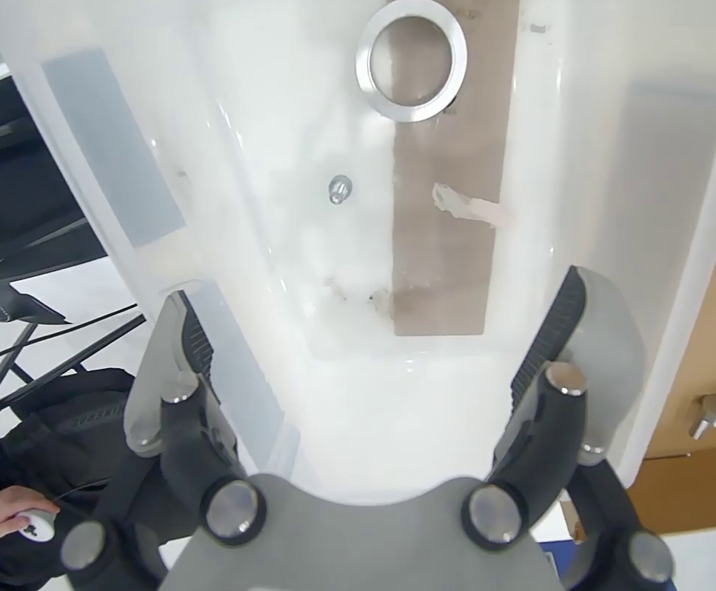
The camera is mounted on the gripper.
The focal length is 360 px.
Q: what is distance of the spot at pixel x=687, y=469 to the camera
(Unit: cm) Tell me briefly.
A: Roughly 30.0 cm.
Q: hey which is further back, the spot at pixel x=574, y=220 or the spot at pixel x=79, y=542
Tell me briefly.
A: It's the spot at pixel x=574, y=220.
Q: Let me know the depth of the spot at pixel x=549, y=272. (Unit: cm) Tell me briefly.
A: Close to 22.1 cm.
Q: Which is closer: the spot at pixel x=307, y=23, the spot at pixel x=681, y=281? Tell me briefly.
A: The spot at pixel x=681, y=281 is the nearer one.
